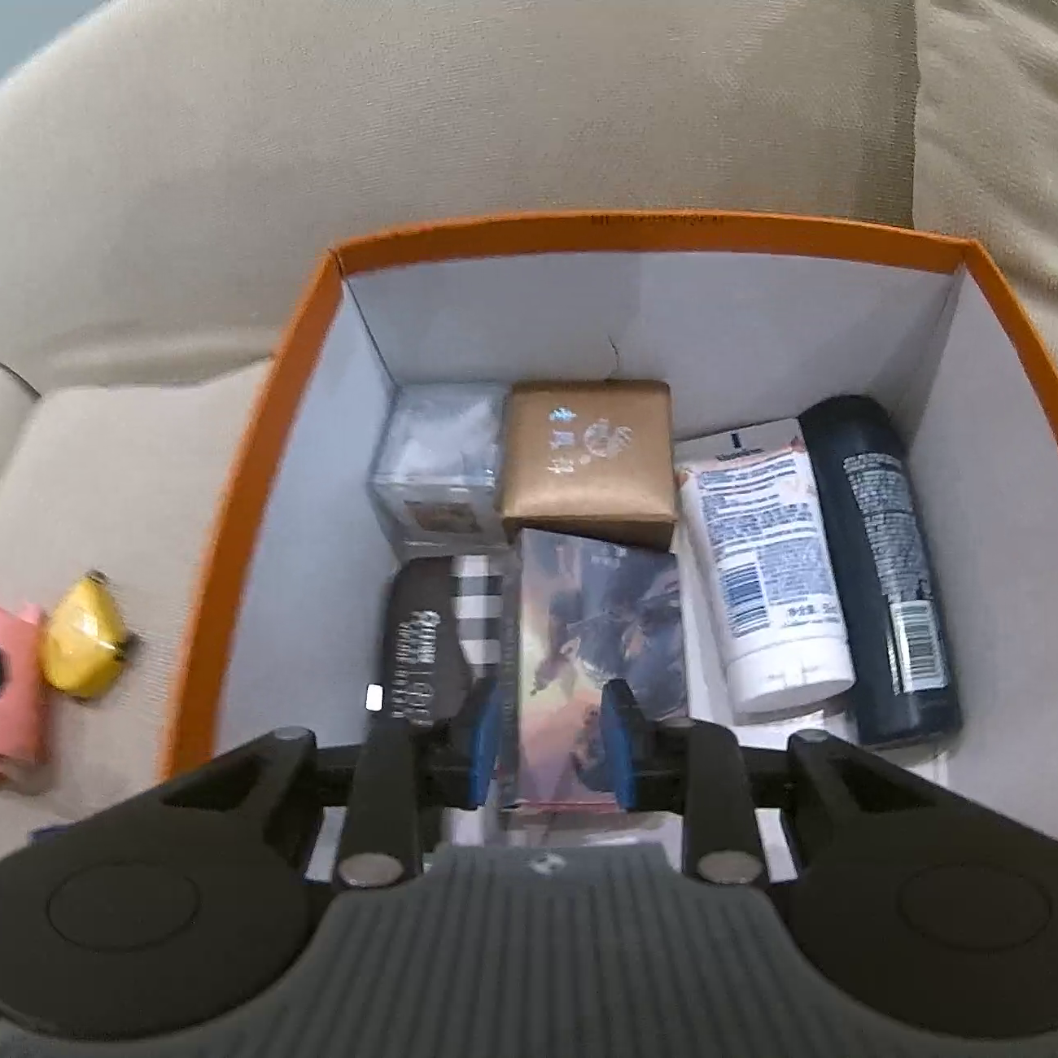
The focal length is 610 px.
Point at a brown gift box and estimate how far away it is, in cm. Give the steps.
Position in the image: (587, 449)
Endpoints: (504, 456), (671, 466)
Apparent size = √((671 − 504)² + (466 − 456)²) = 167 px
Actual size ≈ 6.0 cm
Distance from the camera = focal length × actual size / apparent size = 610 × 6.0 / 167 = 21.9 cm
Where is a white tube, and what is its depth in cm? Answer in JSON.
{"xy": [749, 501], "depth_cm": 22.4}
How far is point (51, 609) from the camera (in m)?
0.274
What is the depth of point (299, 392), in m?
0.162
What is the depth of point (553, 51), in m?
0.220
